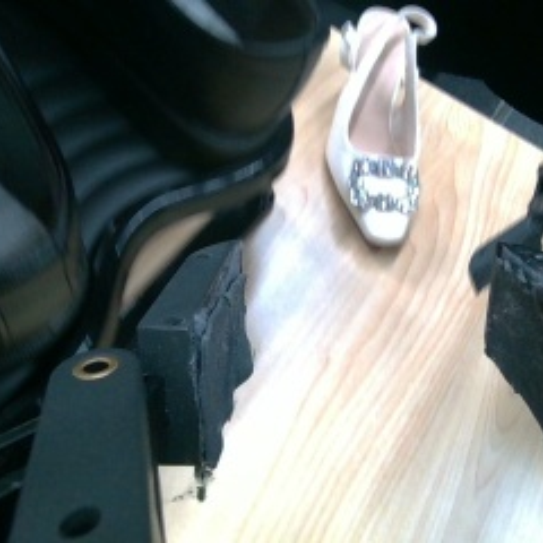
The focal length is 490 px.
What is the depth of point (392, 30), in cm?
43.1
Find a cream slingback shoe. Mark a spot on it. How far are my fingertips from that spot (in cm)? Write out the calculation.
Where the fingertips would meet: pixel (361, 304), depth ≈ 11.4 cm
Cream slingback shoe: pixel (374, 136), depth ≈ 44.1 cm
Forward = object depth - fingertip depth = 44.1 - 11.4 = 32.7 cm
Right of the fingertips ≈ 4.0 cm
Down from the fingertips ≈ -12.8 cm
Distance = √(forward² + right² + down²) = √(32.7² + 4.0² + (-12.8)²) = 35.3 cm
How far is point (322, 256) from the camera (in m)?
0.386
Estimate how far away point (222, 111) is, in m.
0.233
